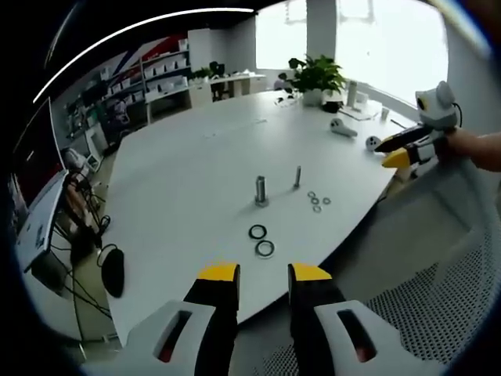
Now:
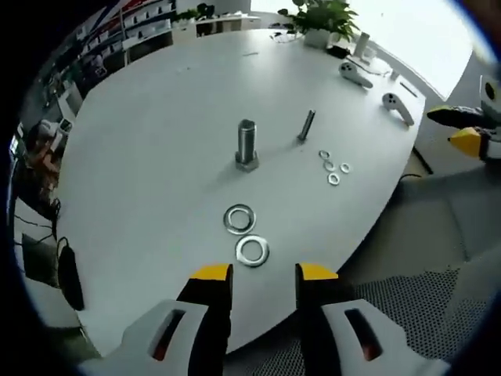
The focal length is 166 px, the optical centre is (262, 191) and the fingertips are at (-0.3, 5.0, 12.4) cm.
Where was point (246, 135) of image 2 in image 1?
[260, 184]
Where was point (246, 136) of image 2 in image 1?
[261, 185]
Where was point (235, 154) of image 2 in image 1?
[254, 197]
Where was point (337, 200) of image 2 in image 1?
[320, 222]
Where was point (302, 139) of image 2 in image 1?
[296, 185]
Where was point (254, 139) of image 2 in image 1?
[264, 188]
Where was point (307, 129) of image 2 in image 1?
[298, 179]
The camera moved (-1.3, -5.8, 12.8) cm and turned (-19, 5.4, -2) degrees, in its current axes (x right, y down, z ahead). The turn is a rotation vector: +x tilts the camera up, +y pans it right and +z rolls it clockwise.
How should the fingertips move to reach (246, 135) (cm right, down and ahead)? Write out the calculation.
In image 1: (260, 184)
Lens distortion: too large to triangulate
Estimated depth ~ 16.4 cm
Right of the camera ~ -1.6 cm
Down from the camera ~ -5.8 cm
From the fingertips = (right, down, depth) - fingertips = (-1.6, -5.8, 16.4) - (-0.3, 5.0, 12.4) = (-1.3, -10.8, 4.0) cm
Between the fingers? no
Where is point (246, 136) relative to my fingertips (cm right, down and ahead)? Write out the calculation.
In image 1: (261, 185)
Lens distortion: too large to triangulate
Estimated depth ~ 16.6 cm
Right of the camera ~ -1.6 cm
Down from the camera ~ -5.7 cm
From the fingertips = (right, down, depth) - fingertips = (-1.6, -5.7, 16.6) - (-0.3, 5.0, 12.4) = (-1.3, -10.7, 4.2) cm
Between the fingers? no
